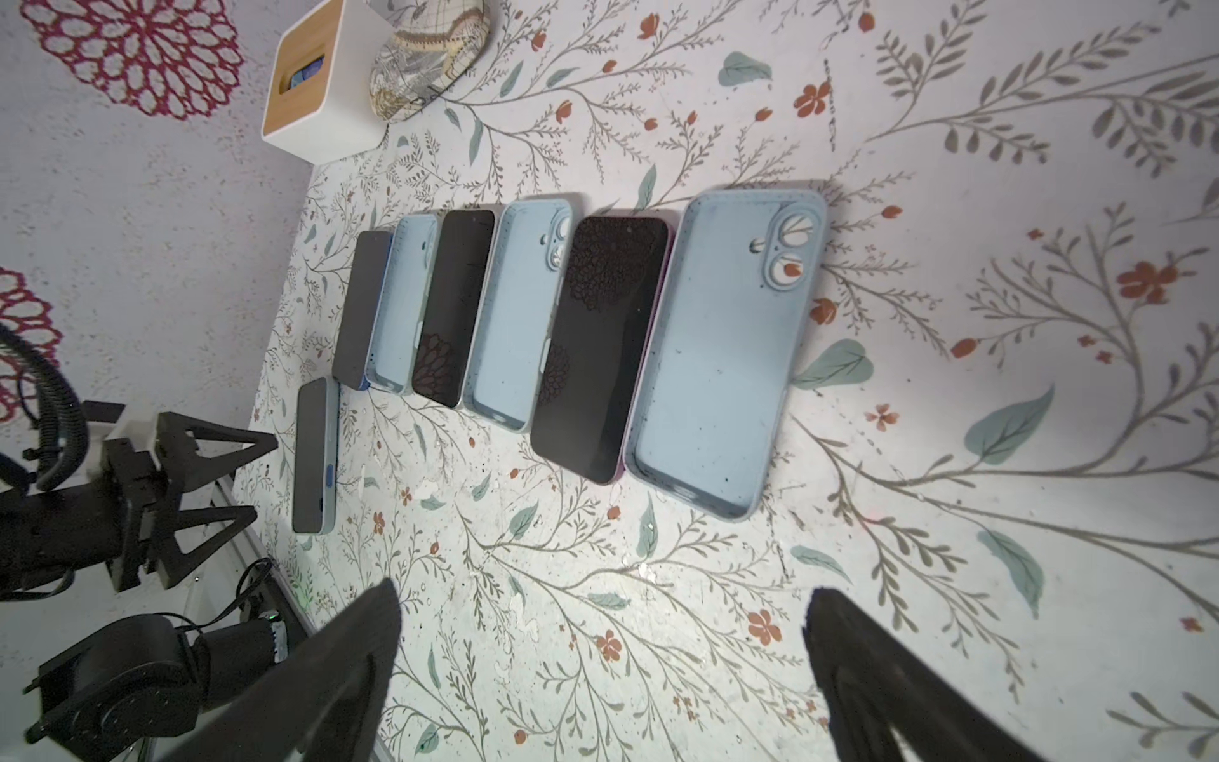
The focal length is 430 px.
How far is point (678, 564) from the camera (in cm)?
22.0
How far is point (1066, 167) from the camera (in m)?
0.156
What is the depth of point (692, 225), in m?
0.236
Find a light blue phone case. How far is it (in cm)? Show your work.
Location: (412, 252)
Opposite edges: (386, 390), (418, 214)
Size in the image = sqrt((418 - 386)**2 + (390 - 214)**2) = 179 px
Actual size ~ 15.4 cm
Depth = focal length * actual size / size in the image = 430 * 15.4 / 179 = 37.0 cm
